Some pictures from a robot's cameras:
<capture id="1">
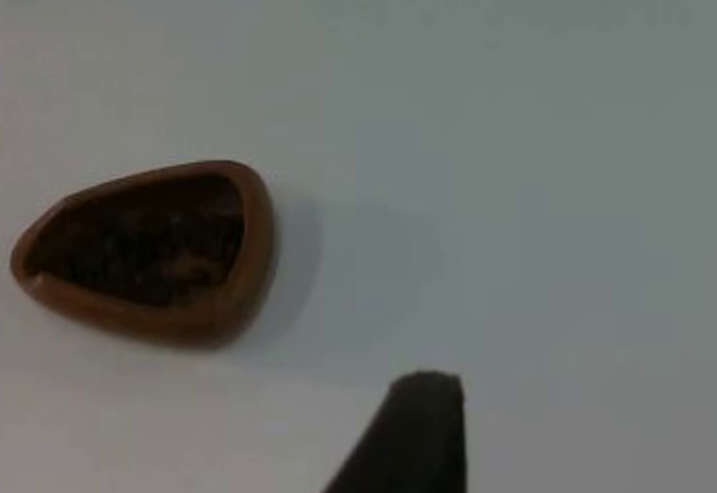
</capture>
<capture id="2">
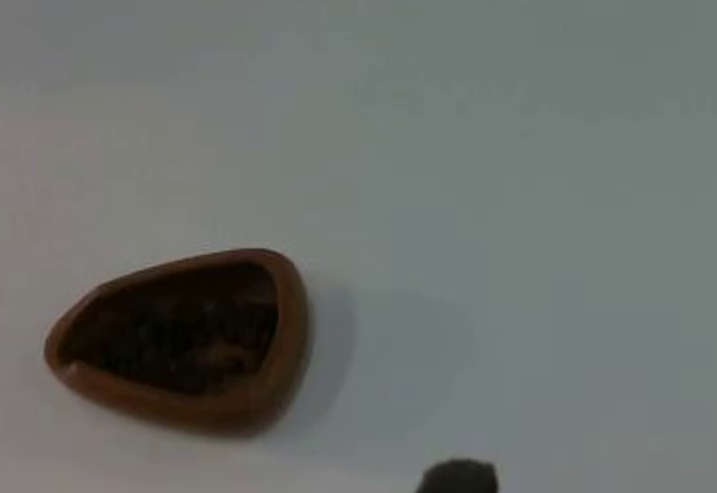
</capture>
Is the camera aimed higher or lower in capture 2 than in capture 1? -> Higher
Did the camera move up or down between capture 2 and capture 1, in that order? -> Down
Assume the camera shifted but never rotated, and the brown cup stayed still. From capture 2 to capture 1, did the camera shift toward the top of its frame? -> No
